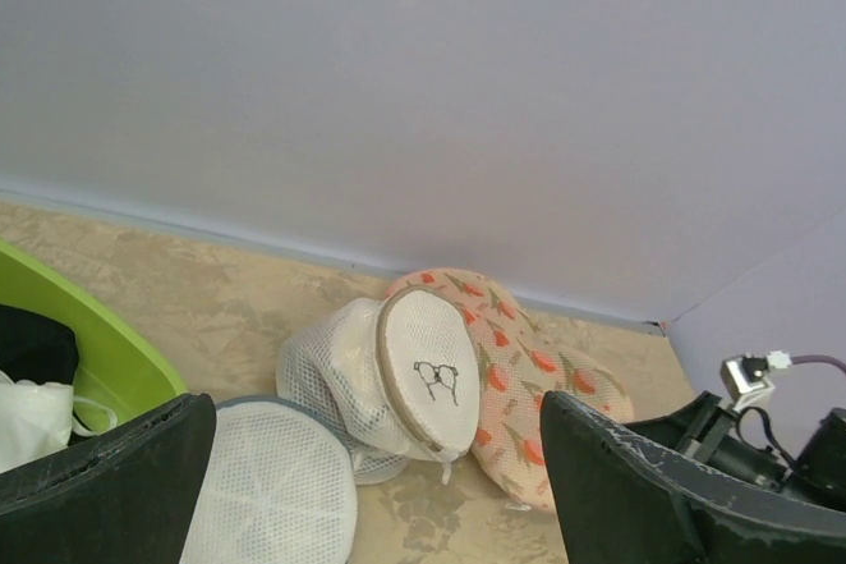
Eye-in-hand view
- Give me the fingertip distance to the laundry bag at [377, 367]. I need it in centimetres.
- 30.5 centimetres
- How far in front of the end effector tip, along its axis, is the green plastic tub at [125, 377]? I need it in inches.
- 6.2 inches
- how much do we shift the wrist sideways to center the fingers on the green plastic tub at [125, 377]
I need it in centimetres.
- left: 20.2 centimetres
